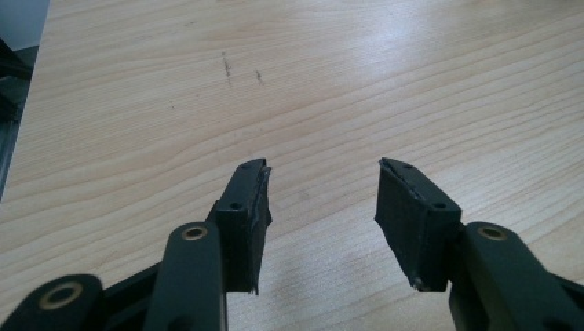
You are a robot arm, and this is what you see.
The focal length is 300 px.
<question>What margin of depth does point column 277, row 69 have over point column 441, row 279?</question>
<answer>~5.6 inches.</answer>
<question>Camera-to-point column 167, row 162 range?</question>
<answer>~7.2 inches.</answer>
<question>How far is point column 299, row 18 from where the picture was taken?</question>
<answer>~10.0 inches.</answer>
